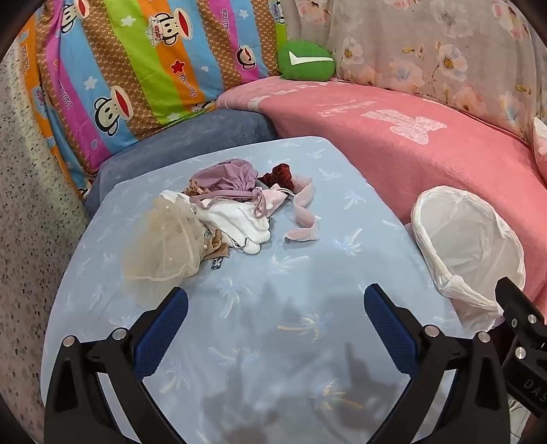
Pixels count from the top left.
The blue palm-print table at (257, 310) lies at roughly 227 millimeters from the camera.
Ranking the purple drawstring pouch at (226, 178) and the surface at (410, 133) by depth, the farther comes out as the surface at (410, 133).
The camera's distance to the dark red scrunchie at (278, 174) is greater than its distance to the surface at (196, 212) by 53 millimeters.
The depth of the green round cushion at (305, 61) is 1008 millimeters.
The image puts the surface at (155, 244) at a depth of 230 millimeters.
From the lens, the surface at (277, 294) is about 239 millimeters away.
